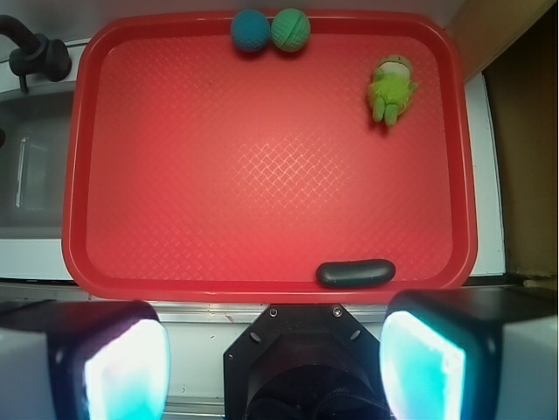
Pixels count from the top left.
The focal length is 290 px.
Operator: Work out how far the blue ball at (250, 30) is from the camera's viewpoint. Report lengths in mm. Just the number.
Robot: 287
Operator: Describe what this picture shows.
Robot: A red tray seen from above holds a small green plush figure and a dark elongated object, with a blue ball and a green ball at its top edge, a sink to the left and gripper fingers at the bottom.
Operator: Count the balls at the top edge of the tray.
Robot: two
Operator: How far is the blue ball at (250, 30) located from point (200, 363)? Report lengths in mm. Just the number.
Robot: 343
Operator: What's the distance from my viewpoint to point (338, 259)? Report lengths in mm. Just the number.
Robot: 285
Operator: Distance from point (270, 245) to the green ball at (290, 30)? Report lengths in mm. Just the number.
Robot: 219
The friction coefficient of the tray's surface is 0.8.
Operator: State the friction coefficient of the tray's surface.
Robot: 0.8
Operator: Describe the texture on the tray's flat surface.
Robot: a fine crosshatched diamond pattern
